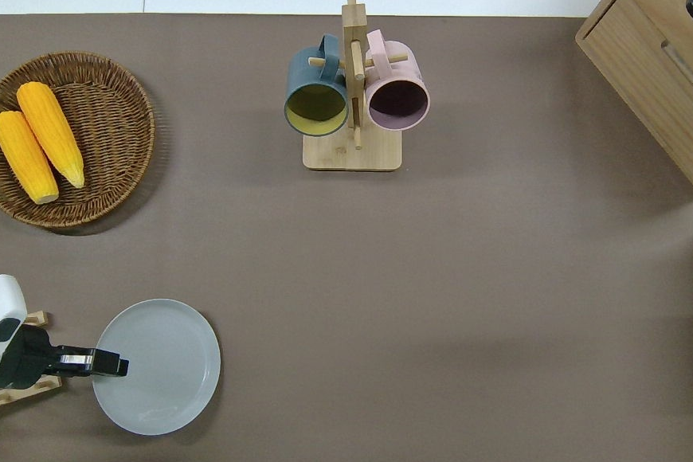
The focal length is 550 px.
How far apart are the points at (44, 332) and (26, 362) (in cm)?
4.1
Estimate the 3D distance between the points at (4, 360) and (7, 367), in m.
0.009
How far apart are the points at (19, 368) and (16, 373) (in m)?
0.006
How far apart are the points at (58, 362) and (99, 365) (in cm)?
4.6
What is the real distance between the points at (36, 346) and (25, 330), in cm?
2.1
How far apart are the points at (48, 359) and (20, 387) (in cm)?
4.1
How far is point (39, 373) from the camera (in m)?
0.634
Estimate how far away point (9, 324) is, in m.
0.580
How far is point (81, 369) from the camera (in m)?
0.699
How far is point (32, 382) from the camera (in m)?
0.634
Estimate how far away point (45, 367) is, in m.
0.637
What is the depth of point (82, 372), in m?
0.691
